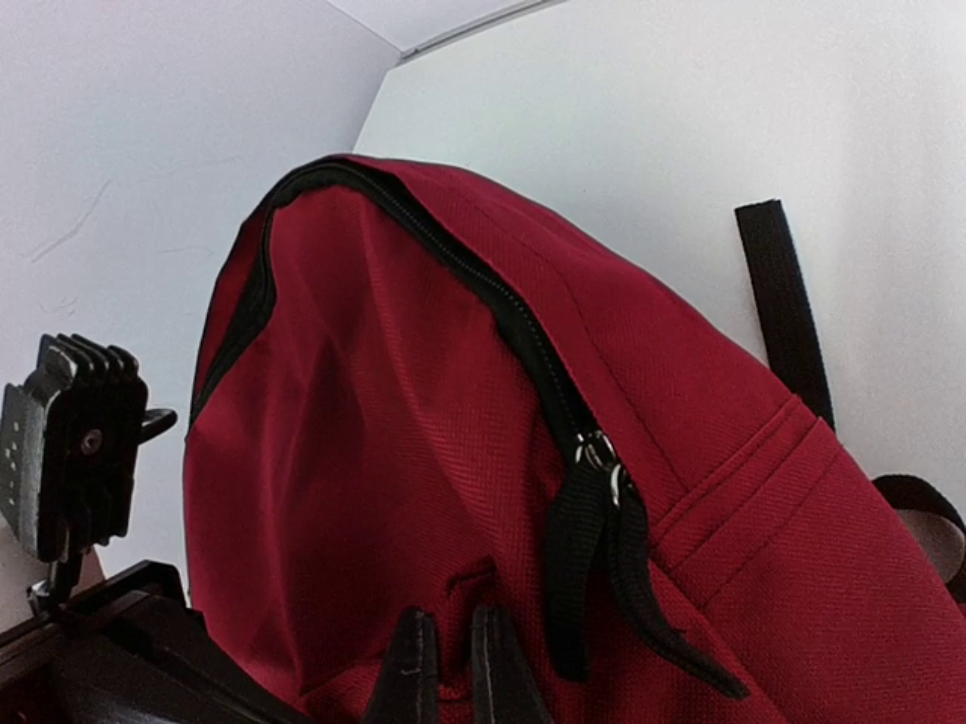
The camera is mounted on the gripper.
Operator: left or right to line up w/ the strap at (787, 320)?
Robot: Right
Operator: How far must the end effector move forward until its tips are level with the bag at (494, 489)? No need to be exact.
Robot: 0.02m
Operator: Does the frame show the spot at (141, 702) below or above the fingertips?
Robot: Below
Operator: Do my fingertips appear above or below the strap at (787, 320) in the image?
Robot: Below
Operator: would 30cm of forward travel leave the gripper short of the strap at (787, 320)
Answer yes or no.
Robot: No
